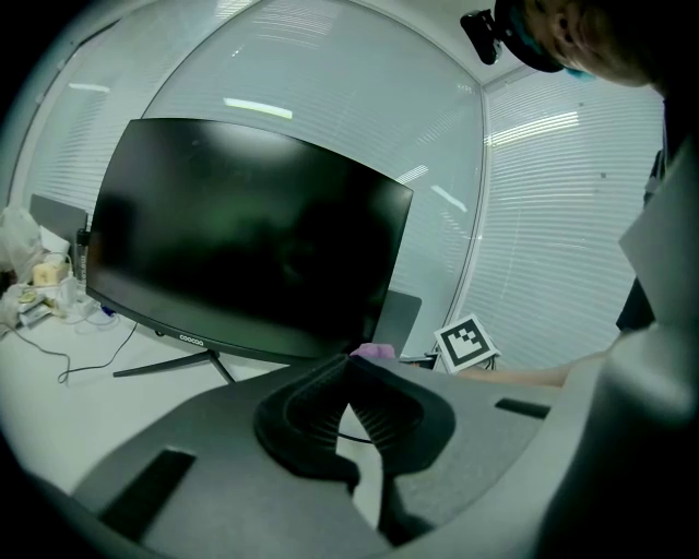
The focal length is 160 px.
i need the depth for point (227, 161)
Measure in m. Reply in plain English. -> In camera coordinates, point (227, 161) has a depth of 0.183 meters.
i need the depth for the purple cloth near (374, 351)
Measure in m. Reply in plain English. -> In camera coordinates, the purple cloth near (374, 351) has a depth of 0.276 meters.
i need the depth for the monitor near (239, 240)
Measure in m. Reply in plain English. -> In camera coordinates, the monitor near (239, 240) has a depth of 0.211 meters.
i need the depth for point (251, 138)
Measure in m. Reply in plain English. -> In camera coordinates, point (251, 138) has a depth of 0.187 meters.
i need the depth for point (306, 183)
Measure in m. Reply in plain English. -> In camera coordinates, point (306, 183) has a depth of 0.228 meters.
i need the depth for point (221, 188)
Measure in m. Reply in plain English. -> In camera coordinates, point (221, 188) has a depth of 0.188 meters.
